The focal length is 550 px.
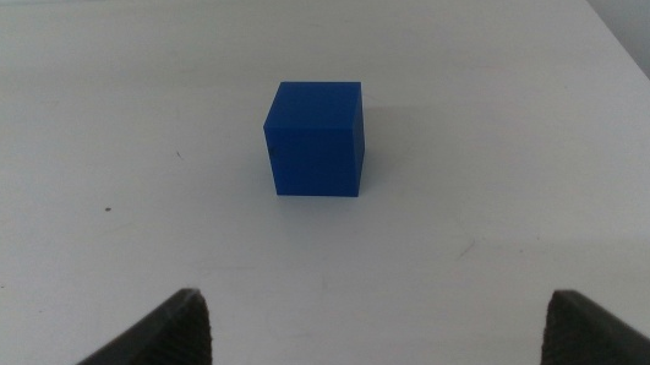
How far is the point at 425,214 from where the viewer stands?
316 mm

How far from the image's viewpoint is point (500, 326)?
9.94 inches

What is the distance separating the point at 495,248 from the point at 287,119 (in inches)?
5.27

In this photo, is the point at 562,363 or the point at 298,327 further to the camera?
the point at 298,327

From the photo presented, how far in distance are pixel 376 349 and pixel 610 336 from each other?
0.547 feet

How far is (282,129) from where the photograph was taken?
0.310 metres

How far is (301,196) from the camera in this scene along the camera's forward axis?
1.111ft

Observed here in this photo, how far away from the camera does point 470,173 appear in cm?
34.1

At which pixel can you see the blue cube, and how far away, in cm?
[313, 139], 31.1 cm

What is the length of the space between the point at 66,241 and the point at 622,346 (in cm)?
30.6

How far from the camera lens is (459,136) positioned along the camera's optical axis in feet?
1.223

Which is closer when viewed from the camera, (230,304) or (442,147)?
(230,304)

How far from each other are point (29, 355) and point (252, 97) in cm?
24.2

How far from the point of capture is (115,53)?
522 millimetres

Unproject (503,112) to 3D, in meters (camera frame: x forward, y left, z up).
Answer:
(0.391, -0.127, 0.050)

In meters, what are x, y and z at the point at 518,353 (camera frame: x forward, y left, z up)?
(0.241, -0.085, -0.075)

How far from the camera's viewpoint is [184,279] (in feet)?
0.963

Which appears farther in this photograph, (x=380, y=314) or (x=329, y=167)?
(x=329, y=167)
